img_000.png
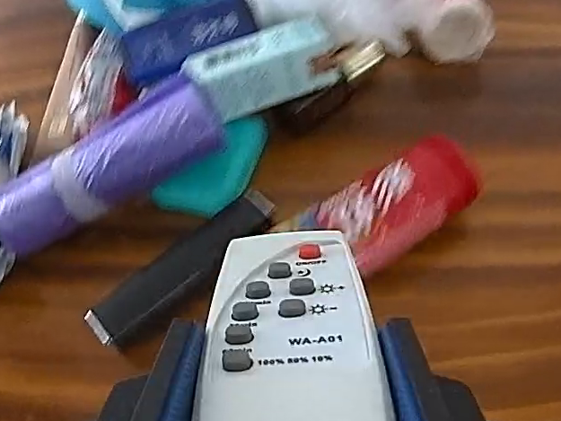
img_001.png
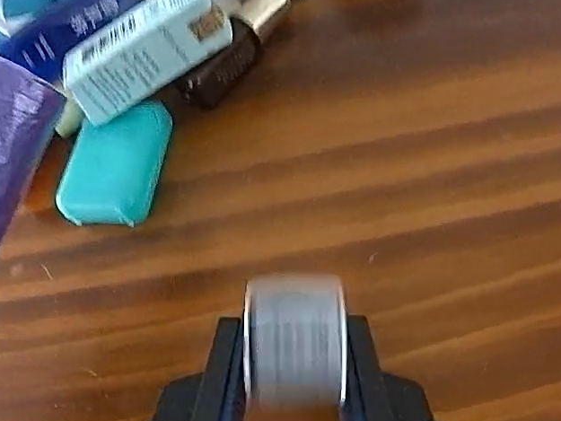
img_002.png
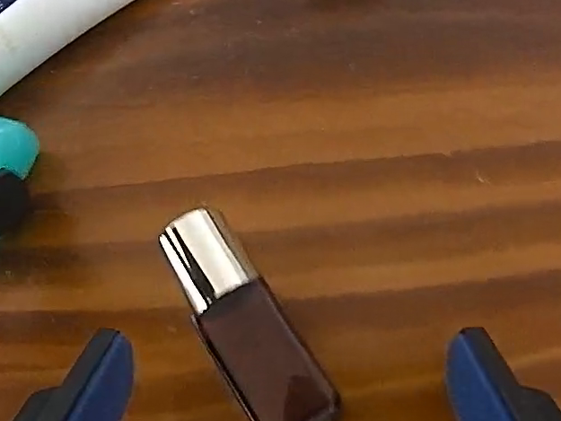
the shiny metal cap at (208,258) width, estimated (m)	0.016
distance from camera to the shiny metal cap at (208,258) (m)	0.129
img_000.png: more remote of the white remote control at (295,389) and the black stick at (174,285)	black stick
